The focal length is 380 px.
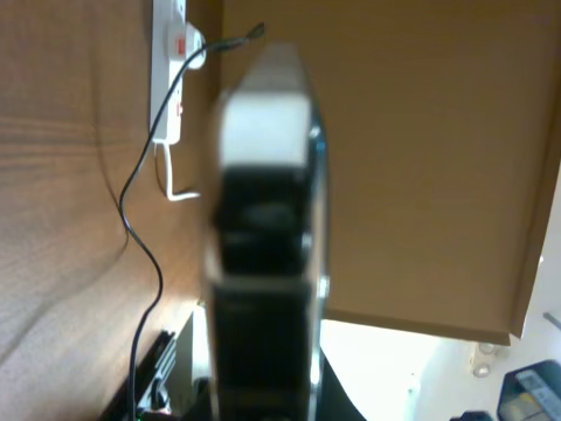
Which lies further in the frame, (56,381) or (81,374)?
(81,374)

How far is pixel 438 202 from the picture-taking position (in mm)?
864

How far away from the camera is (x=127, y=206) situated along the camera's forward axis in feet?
1.510

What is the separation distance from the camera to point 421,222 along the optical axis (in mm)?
877

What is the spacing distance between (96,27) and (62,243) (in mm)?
204

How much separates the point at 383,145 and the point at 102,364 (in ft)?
2.243

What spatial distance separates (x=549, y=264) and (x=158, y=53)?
283.0 cm

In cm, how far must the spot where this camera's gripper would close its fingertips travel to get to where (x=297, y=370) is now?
3.8

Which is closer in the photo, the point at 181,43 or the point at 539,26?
the point at 181,43

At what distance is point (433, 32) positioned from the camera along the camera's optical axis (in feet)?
2.625

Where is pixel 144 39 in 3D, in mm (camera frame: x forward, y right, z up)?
(462, -166, 209)

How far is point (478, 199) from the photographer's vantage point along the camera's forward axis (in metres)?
0.856

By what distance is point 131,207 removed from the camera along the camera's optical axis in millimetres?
472

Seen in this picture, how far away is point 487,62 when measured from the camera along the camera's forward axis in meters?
0.802

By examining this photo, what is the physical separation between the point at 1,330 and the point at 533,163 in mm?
967

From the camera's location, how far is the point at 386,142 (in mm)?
848

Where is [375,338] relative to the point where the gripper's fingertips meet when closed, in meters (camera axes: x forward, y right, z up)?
(2.592, 0.678, -0.877)

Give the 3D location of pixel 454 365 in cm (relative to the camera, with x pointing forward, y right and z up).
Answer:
(273.8, 126.7, -113.0)

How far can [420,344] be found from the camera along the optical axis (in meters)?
2.683

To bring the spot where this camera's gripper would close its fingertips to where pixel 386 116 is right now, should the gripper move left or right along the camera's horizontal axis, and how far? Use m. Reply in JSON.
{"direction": "right", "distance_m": 0.234}

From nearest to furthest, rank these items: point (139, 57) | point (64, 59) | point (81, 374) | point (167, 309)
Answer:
point (64, 59)
point (81, 374)
point (139, 57)
point (167, 309)

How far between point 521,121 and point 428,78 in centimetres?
22.5

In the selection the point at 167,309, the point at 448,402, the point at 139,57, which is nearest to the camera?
the point at 139,57

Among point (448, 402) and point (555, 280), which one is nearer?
point (555, 280)

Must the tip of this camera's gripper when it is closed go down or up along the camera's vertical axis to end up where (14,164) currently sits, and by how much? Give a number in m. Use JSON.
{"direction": "up", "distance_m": 0.067}

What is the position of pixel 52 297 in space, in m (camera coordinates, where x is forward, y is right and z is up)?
(0.328, -0.198, -0.075)

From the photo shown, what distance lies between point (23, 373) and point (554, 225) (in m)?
2.882
